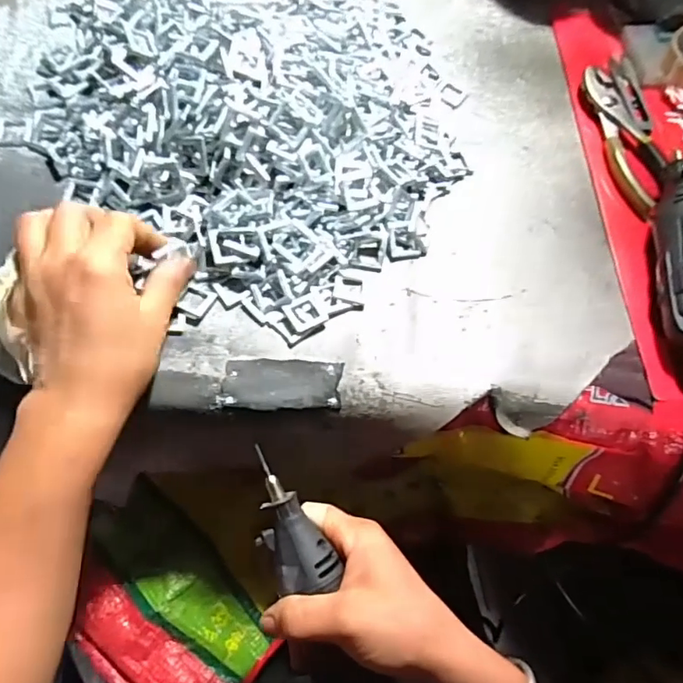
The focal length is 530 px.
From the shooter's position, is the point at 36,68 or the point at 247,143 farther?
the point at 36,68

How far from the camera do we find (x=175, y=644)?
40.1 cm

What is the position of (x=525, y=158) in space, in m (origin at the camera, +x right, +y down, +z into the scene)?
(0.157, -0.153, 0.470)

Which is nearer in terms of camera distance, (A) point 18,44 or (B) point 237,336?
(B) point 237,336

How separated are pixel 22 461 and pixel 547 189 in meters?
0.43

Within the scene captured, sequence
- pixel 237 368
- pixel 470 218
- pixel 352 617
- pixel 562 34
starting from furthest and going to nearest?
pixel 562 34
pixel 470 218
pixel 237 368
pixel 352 617

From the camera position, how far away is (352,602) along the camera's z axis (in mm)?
276

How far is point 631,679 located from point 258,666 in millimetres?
474

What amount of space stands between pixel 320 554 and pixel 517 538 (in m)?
0.30

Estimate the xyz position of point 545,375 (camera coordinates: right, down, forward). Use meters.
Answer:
(0.143, 0.025, 0.367)

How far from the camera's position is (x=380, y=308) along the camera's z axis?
0.38 metres

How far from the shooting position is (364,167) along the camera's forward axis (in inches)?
16.07

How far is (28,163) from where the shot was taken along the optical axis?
42.0cm

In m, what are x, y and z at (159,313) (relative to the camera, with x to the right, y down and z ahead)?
(-0.111, -0.016, 0.326)

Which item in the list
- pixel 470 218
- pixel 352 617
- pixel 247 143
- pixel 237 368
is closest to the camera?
pixel 352 617

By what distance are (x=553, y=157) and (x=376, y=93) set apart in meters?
0.16

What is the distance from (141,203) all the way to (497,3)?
1.321 feet

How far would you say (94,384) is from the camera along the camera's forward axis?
0.940ft

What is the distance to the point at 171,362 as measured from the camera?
34.7 cm

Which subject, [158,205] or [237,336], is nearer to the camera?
[237,336]

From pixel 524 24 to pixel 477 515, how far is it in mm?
485

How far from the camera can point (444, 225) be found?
0.42m

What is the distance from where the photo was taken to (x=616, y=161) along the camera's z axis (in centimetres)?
46.1
